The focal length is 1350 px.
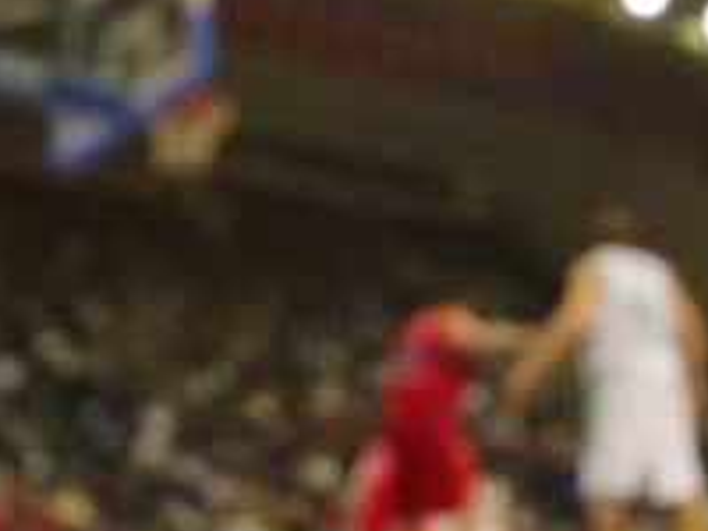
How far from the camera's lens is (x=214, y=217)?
19283 millimetres

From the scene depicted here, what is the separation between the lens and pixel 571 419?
53.1 feet

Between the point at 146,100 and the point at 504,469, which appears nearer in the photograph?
the point at 146,100

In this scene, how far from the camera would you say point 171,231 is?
1838 centimetres

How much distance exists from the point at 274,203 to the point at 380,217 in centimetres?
189

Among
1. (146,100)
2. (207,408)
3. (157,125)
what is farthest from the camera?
(207,408)

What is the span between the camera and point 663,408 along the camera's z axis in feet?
17.8

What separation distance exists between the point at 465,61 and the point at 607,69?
2.30m

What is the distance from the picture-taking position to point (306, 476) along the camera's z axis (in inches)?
534

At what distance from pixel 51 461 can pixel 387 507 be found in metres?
6.53

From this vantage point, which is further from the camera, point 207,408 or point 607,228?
point 207,408

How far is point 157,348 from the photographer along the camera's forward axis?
1505 cm

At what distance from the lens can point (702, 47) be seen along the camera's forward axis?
45.3 feet

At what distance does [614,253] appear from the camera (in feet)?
18.1

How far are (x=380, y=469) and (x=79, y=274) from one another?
10123mm

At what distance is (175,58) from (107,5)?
3.38 ft

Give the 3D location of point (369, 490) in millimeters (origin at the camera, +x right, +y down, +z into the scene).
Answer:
(89, 1212, 7200)

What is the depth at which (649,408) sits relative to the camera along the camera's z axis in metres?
5.41

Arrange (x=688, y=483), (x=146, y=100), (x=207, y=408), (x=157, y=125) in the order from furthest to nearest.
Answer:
(x=207, y=408) → (x=157, y=125) → (x=146, y=100) → (x=688, y=483)

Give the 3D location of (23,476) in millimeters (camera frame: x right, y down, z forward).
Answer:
(-2833, 1832, 11843)

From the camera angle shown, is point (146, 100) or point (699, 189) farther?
point (699, 189)

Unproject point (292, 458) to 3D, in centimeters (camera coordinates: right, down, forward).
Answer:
(-62, 198, 1380)

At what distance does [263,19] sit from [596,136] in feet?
24.4
